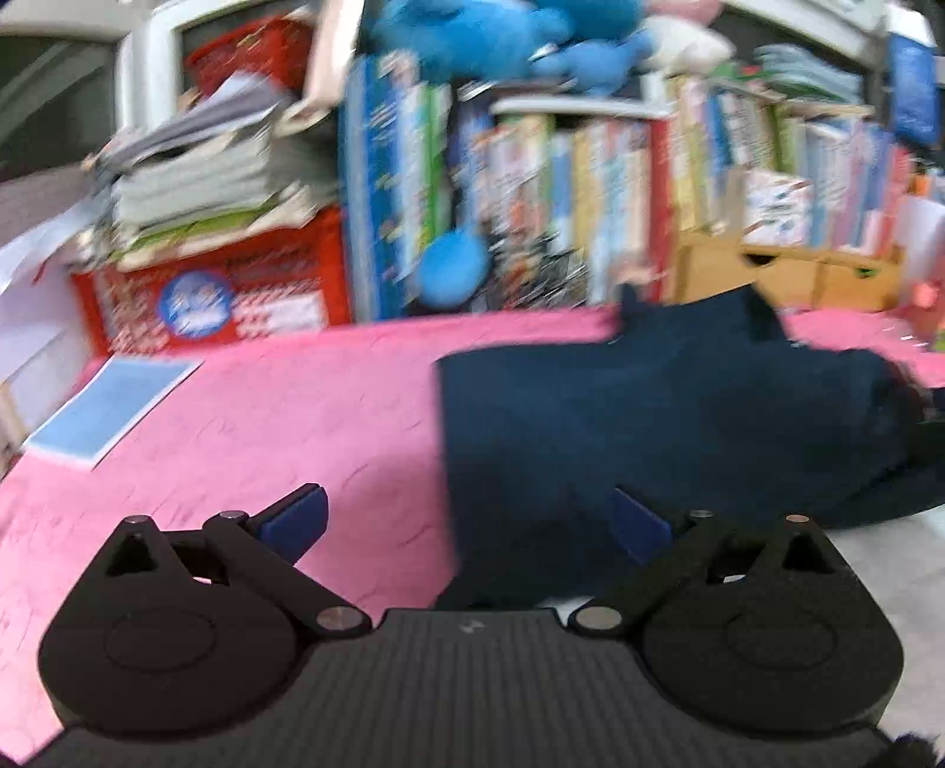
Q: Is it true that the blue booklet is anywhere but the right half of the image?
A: yes
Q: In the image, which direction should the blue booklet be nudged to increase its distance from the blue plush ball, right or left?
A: left
